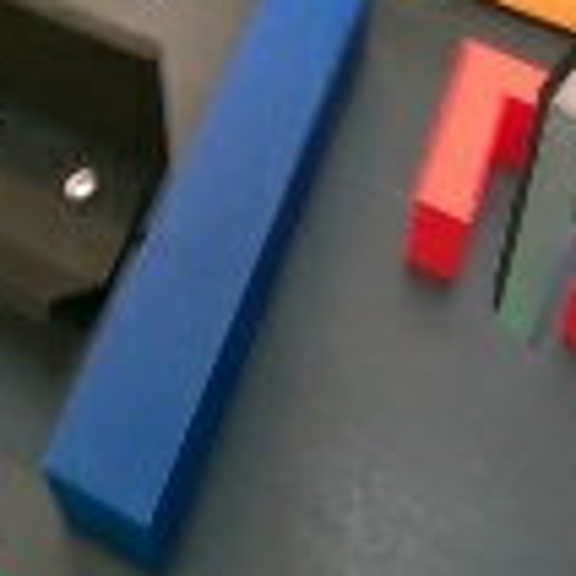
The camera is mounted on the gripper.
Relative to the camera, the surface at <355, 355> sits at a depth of 31 centimetres.
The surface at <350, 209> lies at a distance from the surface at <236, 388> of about 8 centimetres.
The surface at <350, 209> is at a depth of 34 centimetres.
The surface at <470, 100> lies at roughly 33 centimetres from the camera.
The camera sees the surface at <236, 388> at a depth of 31 centimetres.
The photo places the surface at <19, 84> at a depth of 34 centimetres.
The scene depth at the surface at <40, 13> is 31 centimetres.
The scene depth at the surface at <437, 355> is 32 centimetres.
